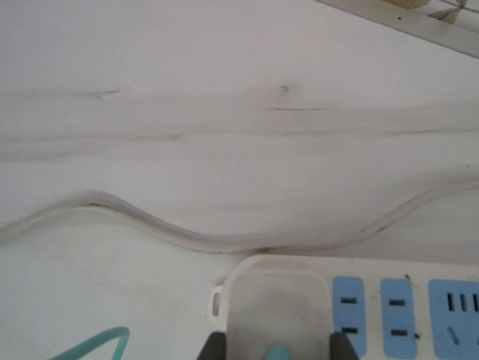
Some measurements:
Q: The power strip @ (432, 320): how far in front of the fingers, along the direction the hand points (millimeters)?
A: 31 mm.
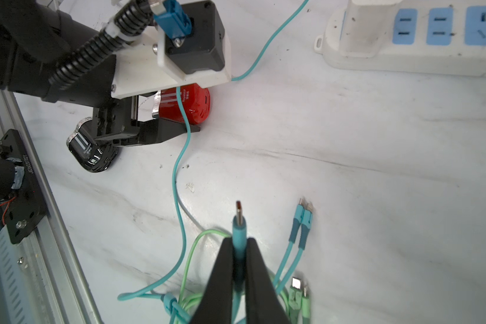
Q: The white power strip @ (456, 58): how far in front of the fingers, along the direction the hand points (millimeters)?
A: 107 mm.
